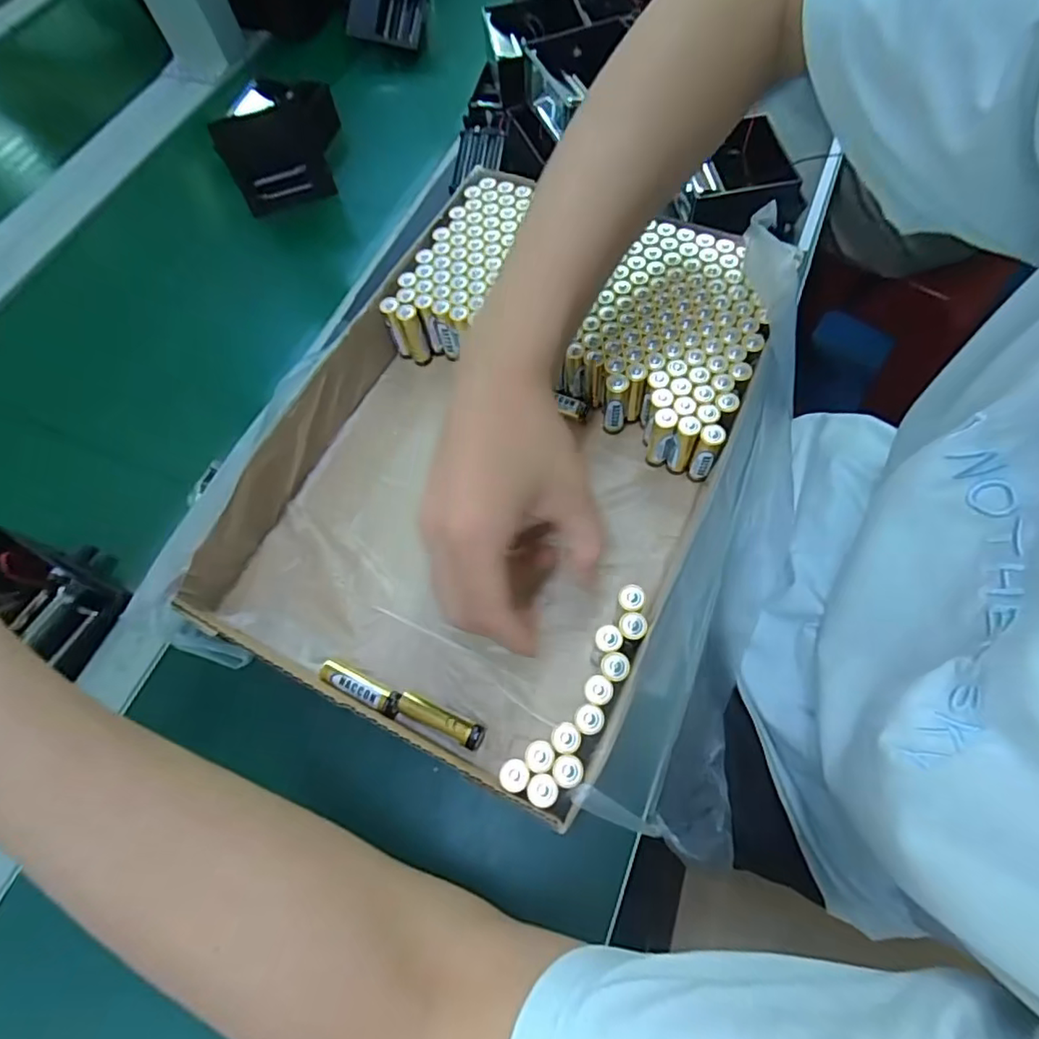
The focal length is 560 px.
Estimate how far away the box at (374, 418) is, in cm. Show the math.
Endpoints: (708, 228), (433, 757)
True size ≈ 38.3 cm
Size in the image = √((708 - 433)² + (757 - 228)²) = 596 px
Depth = focal length · true size / size in the image = 560 · 38.3 / 596 = 36.0 cm
